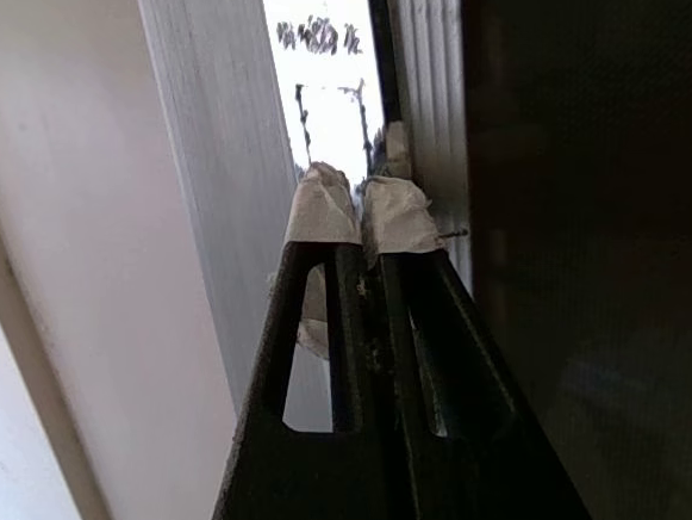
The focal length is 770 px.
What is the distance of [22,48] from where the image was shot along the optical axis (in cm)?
52.8

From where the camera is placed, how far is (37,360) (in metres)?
0.85

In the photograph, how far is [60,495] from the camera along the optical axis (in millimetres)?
985

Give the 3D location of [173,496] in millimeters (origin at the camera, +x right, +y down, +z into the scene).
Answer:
(-188, 254, 829)

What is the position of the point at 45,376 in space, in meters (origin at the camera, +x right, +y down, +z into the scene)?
(-0.345, 0.133, 0.864)

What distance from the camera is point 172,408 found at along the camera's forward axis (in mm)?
706

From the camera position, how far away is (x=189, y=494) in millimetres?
800

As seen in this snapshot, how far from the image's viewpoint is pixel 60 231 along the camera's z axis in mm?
646

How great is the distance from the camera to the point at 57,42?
498 mm

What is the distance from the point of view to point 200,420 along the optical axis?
68.4cm

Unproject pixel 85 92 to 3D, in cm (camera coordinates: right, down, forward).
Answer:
(-17.9, -11.5, 51.1)

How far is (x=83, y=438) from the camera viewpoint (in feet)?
3.01
